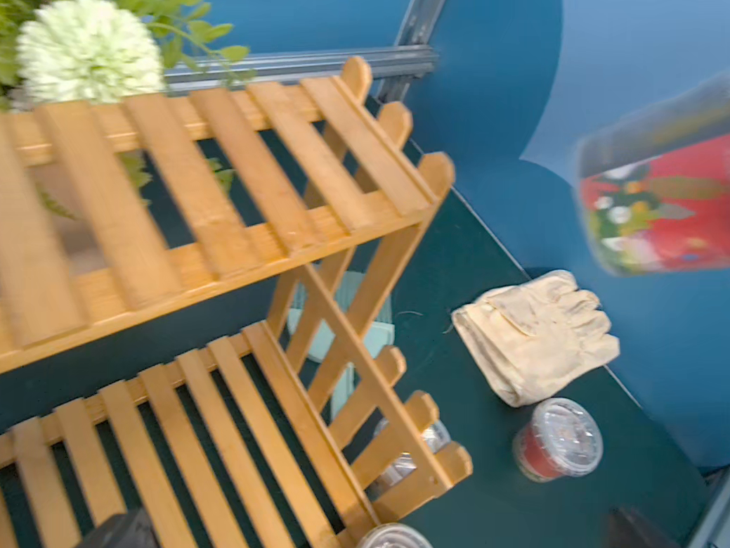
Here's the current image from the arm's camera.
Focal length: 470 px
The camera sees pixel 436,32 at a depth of 70 cm.
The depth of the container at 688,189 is 14 cm.
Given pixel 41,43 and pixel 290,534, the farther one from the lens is pixel 290,534.
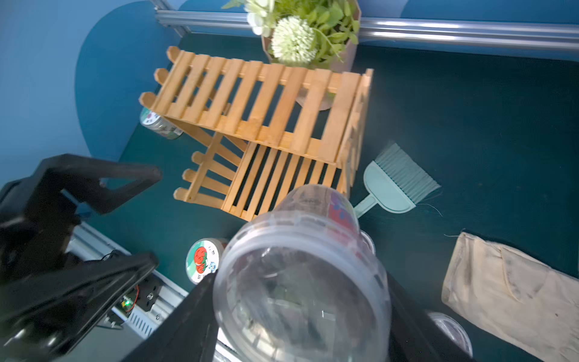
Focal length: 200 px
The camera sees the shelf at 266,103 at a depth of 25 cm.
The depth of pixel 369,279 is 7 cm.
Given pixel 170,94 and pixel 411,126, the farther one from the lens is pixel 411,126.
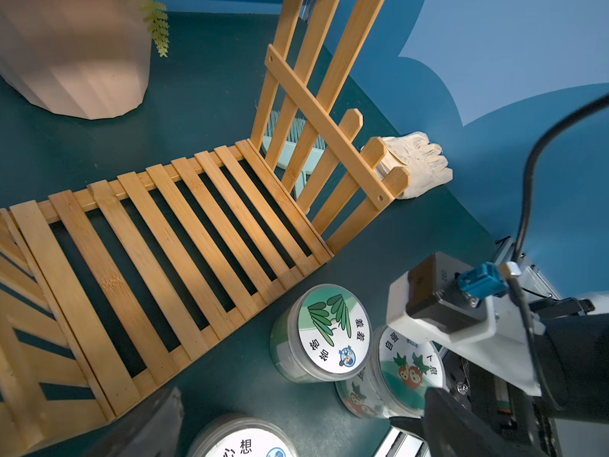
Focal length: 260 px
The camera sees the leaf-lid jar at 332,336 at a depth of 22 cm.
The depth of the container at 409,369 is 23 cm.
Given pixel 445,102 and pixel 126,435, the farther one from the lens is pixel 445,102.
